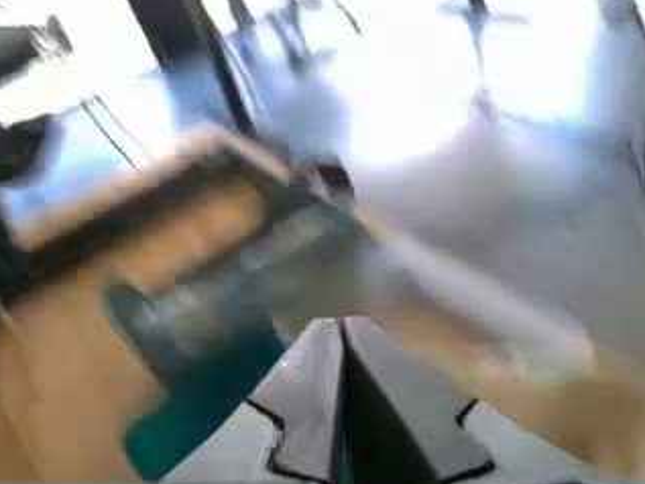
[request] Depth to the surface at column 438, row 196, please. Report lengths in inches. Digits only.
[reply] 86.0
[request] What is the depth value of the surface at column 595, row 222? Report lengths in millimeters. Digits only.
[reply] 1875
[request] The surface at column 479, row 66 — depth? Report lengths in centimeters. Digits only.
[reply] 286.5
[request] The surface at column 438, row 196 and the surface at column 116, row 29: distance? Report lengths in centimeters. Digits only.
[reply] 231.5
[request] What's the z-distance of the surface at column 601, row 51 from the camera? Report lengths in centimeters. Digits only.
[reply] 267.7
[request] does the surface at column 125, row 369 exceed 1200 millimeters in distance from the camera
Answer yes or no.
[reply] No
